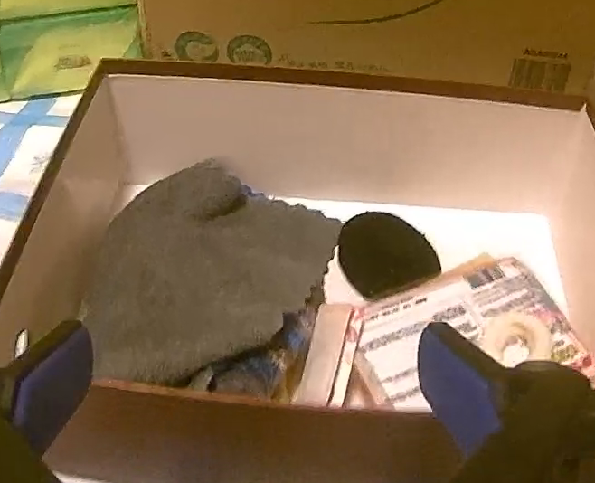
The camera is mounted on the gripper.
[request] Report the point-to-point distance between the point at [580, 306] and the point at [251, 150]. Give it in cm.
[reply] 25.7 centimeters
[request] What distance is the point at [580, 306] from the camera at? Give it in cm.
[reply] 43.3 centimeters
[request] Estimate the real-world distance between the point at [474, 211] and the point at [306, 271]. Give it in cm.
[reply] 15.6 centimeters
